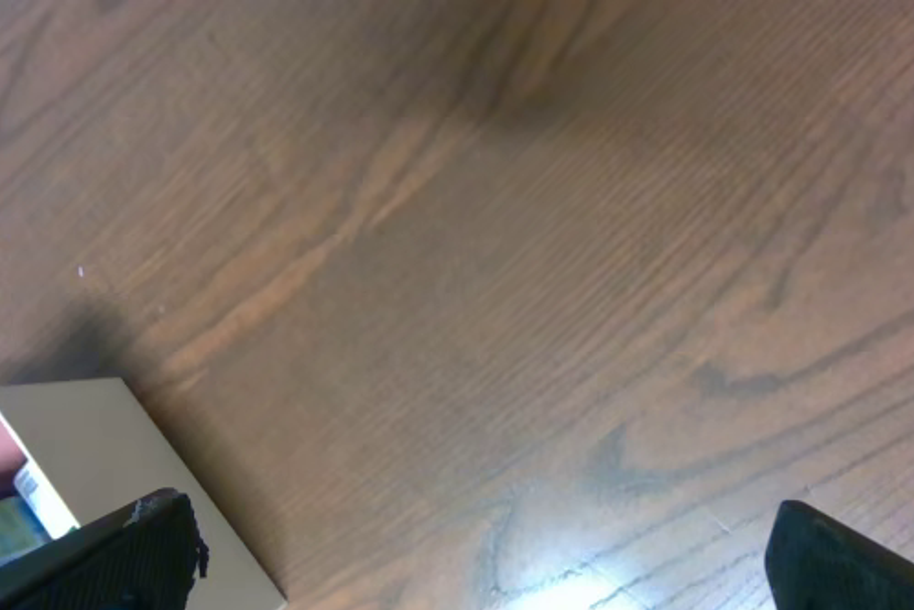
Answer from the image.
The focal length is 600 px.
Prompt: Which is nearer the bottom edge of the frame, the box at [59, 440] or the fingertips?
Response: the fingertips

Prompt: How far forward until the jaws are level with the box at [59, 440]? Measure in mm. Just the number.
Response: 195

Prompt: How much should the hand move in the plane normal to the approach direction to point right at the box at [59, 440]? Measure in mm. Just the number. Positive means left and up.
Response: (+229, -120)

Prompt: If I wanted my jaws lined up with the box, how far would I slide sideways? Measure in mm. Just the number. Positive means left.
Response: +229

